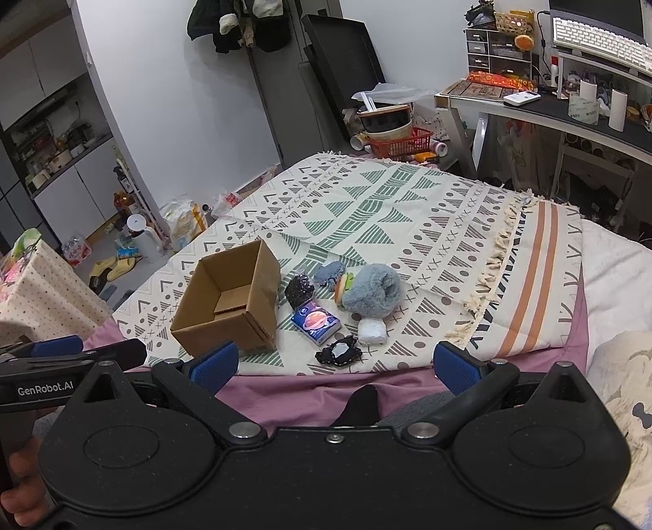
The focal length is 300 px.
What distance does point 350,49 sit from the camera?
0.97 m

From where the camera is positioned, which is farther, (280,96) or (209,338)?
(280,96)

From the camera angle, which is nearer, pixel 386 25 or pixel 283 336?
pixel 283 336

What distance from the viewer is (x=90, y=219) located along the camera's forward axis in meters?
2.02

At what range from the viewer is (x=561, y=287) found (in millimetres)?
415

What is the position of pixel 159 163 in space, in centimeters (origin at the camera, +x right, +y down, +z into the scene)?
(-95.7, -57.6, 139.0)

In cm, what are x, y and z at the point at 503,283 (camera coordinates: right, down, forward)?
(29.2, 2.5, 46.9)

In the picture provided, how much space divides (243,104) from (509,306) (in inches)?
72.24

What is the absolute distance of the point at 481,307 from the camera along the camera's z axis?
0.43 m

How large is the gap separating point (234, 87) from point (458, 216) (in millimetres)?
1619

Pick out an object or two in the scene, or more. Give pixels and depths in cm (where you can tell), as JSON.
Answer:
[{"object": "white roll", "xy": [371, 331], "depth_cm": 44.9}, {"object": "black mesh puff", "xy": [299, 289]}, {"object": "blue tissue pack", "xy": [316, 321], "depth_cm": 48.4}, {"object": "blue fluffy plush", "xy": [373, 291], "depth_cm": 44.2}]

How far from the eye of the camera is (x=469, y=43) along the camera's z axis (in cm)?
70.2

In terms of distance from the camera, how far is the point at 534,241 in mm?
517

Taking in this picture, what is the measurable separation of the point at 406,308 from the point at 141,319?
61.4 centimetres

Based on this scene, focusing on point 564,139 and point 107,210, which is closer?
point 564,139

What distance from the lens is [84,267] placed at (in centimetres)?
182.2

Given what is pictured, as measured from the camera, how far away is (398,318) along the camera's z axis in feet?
1.58

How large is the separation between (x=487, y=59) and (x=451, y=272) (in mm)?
748
